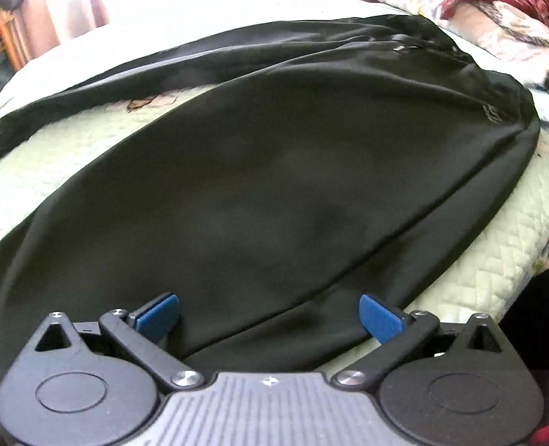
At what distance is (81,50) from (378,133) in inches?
40.89

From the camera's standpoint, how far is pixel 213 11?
753 mm

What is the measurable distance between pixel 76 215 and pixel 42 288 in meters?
0.065

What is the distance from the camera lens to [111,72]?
0.405 meters

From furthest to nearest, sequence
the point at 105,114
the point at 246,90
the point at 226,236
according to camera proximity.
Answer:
1. the point at 105,114
2. the point at 246,90
3. the point at 226,236

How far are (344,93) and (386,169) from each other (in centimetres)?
9.0

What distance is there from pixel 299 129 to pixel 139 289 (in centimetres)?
17.7

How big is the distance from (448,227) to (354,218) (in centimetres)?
7.5

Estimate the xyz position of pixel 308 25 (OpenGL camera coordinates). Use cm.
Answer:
(6.7, 38.5, -44.5)

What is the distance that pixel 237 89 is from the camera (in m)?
0.227

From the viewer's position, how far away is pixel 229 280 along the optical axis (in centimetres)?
16.7

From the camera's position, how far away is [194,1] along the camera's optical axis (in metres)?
1.033

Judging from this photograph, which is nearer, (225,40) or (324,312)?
(324,312)

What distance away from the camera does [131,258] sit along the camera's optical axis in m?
0.173

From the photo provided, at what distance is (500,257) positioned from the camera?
16.9cm

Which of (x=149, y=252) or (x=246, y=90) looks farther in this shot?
(x=246, y=90)

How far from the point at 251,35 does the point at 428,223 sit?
1.499 ft

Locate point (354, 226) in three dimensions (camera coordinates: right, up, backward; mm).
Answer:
(54, -2, -185)

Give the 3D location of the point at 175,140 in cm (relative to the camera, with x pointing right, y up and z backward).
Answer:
(-8.0, 6.8, -21.2)

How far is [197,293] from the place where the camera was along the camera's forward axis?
163mm

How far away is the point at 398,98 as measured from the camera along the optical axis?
25.4 centimetres

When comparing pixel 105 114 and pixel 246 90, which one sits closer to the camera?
pixel 246 90

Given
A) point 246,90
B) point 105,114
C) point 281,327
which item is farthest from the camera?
point 105,114
